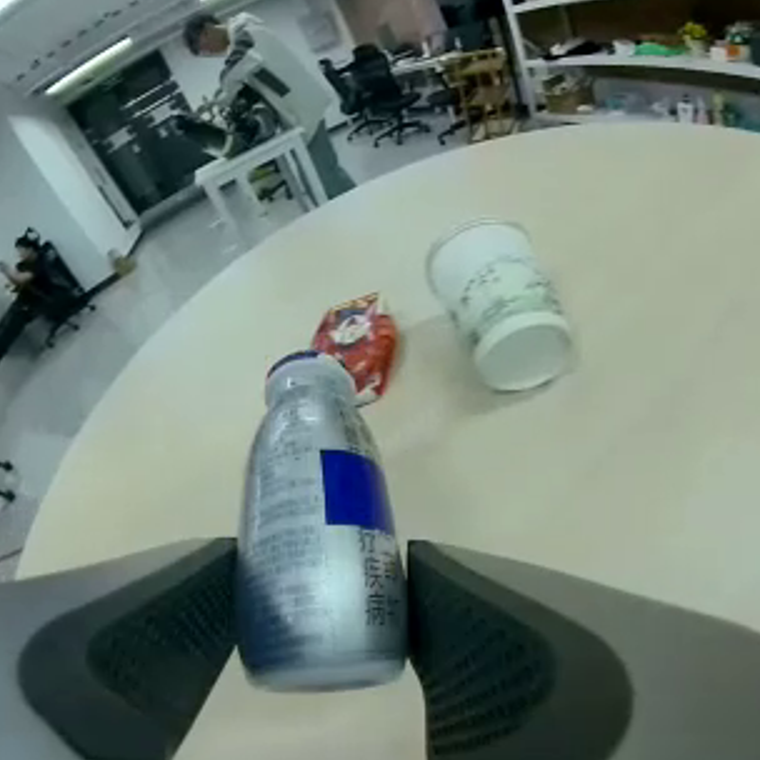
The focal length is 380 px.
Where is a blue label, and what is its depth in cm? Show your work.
Pixel: (353, 491)
Edges: (356, 453), (356, 526)
Size in pixels = 526 - 453 = 73 px
Real size ≈ 1.8 cm
Depth = focal length · real size / size in pixels = 380 · 1.8 / 73 = 9.4 cm
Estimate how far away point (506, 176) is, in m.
0.420
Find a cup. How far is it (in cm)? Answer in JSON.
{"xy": [498, 303], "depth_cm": 18.7}
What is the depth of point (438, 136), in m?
3.397
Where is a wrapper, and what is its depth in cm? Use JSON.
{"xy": [353, 343], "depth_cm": 26.8}
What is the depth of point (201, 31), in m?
1.521
